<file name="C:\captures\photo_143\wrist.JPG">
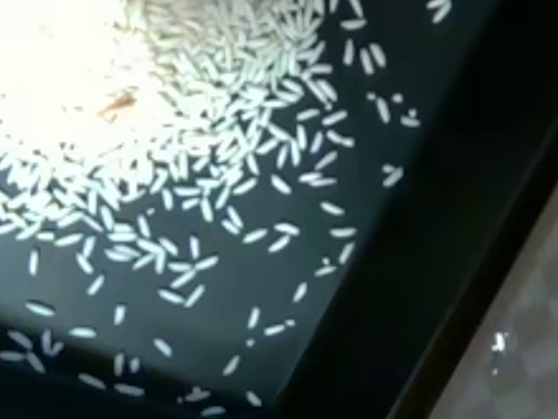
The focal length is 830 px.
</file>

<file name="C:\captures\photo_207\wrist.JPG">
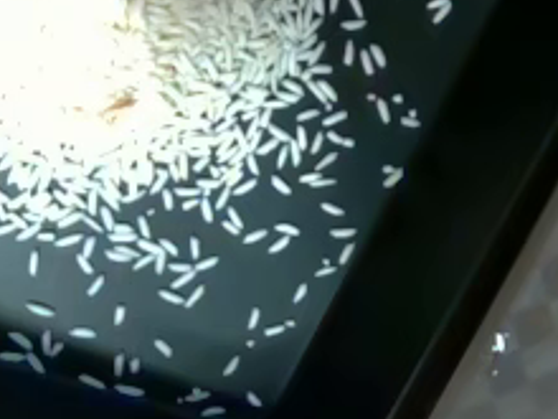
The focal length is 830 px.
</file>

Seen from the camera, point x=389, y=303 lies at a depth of 21.2 centimetres.
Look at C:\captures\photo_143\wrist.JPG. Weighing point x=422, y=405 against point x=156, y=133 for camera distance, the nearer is point x=156, y=133.
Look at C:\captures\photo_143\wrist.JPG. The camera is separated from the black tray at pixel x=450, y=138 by 20.9 centimetres.
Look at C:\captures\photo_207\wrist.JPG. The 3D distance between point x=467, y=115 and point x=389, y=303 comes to 5.2 centimetres.
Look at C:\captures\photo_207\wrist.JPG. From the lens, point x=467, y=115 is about 20.6 centimetres away.
